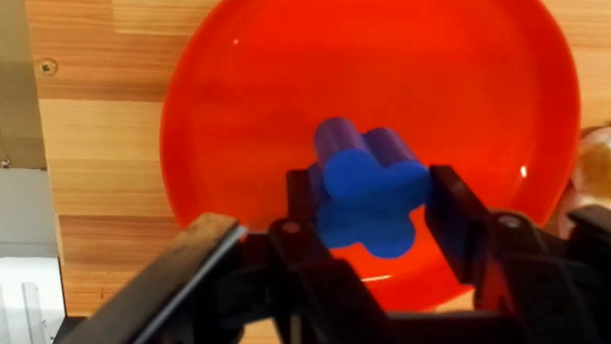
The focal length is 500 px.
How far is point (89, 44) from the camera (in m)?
0.224
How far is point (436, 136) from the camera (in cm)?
25.6
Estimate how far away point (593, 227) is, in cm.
12.2
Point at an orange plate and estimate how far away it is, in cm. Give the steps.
Position in the image: (383, 32)
Endpoints: (170, 84), (575, 76)
Apparent size = √((575 − 170)² + (84 − 76)²) = 405 px
True size ≈ 18.2 cm
Distance = focal length × true size ÷ apparent size = 500 × 18.2 ÷ 405 = 22.5 cm
